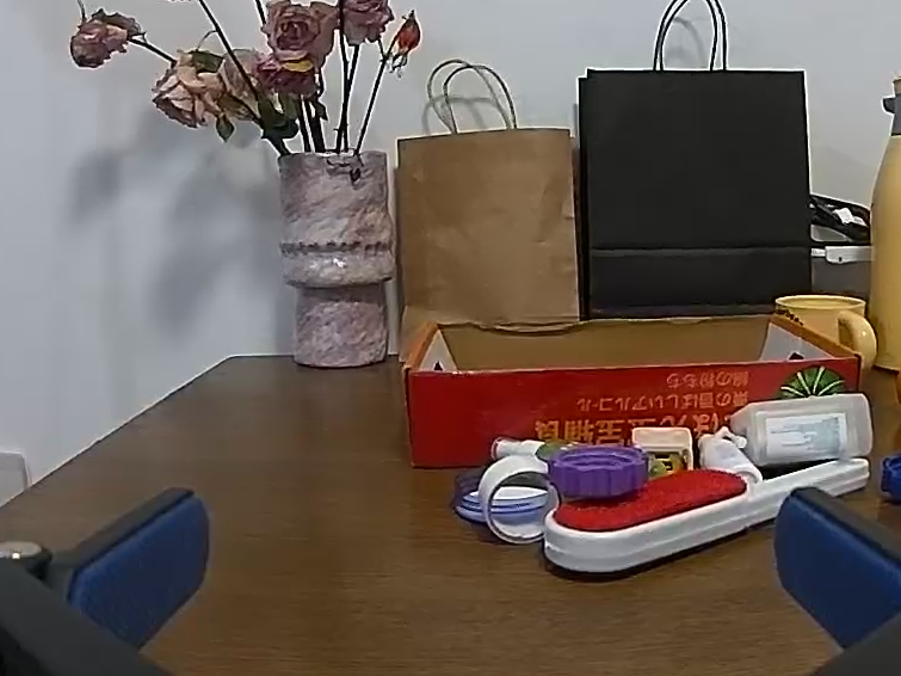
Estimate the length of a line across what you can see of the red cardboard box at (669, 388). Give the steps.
Actual size ≈ 32.7 cm
Opposite edges: (406, 397), (857, 383)
Apparent size = √((857 - 406)² + (397 - 383)²) = 451 px
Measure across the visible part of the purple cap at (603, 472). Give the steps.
Actual size ≈ 5.3 cm
Opposite edges: (549, 472), (648, 472)
Apparent size = 648 - 549 = 99 px
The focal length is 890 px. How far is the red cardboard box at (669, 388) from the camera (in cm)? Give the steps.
Depth = focal length × actual size / apparent size = 890 × 32.7 / 451 = 64.5 cm
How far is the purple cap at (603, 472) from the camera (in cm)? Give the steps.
Depth = focal length × actual size / apparent size = 890 × 5.3 / 99 = 47.6 cm
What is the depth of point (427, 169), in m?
1.045
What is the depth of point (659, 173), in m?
0.968
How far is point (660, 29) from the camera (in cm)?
106.1
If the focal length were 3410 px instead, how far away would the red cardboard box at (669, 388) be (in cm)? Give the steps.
Depth = focal length × actual size / apparent size = 3410 × 32.7 / 451 = 247.2 cm
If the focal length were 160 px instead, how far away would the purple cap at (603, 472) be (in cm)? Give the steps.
Depth = focal length × actual size / apparent size = 160 × 5.3 / 99 = 8.6 cm
